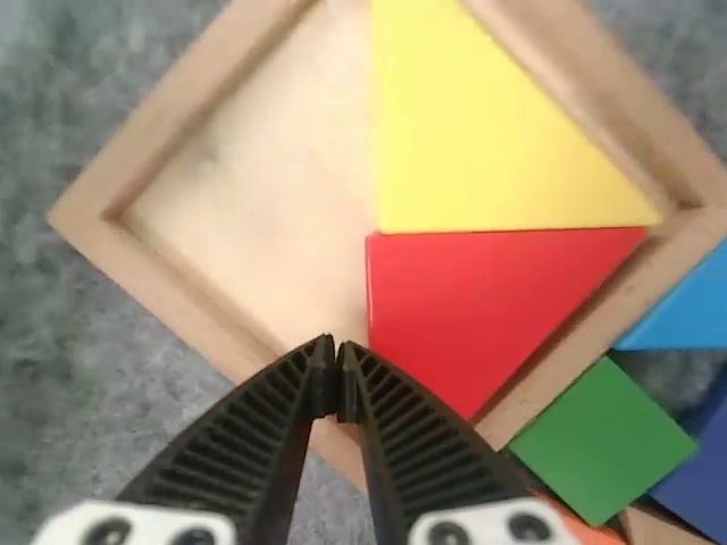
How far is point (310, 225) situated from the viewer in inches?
5.29

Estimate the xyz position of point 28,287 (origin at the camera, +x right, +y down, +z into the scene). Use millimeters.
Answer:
(-89, 6, 140)

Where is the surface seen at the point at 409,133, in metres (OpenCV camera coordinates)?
(0.012, -0.032, 0.124)

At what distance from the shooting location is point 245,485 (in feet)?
0.275

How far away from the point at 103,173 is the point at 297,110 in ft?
0.162

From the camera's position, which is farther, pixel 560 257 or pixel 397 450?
pixel 560 257

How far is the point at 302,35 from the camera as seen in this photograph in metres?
0.126

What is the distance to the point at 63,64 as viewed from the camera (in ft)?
0.428

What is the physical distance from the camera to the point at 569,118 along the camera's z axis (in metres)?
0.126

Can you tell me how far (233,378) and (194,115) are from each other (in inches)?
2.66

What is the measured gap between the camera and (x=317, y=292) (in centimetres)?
13.8

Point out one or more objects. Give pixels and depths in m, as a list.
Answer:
- square wooden tray (149, 245): 0.135 m
- red triangle (478, 305): 0.131 m
- yellow triangle (478, 124): 0.124 m
- green square (596, 437): 0.139 m

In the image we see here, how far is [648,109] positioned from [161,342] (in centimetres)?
13.9

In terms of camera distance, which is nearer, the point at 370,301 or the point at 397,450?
the point at 397,450

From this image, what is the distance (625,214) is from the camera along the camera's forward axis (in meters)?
0.128

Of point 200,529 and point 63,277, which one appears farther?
point 63,277

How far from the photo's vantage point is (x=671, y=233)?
130mm

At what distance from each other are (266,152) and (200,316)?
46mm
